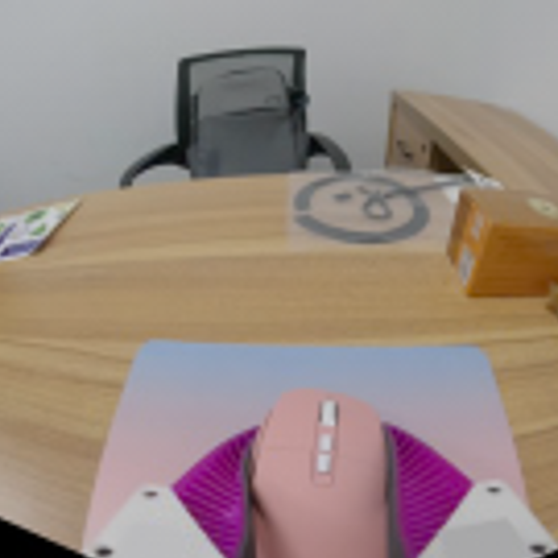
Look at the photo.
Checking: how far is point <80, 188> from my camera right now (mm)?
1716 mm
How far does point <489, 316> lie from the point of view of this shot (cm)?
26.8 cm
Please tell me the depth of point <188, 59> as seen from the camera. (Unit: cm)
102.9 cm
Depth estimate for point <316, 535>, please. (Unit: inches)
3.8 in
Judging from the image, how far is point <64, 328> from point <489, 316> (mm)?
377 mm
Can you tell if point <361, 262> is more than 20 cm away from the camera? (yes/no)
Yes
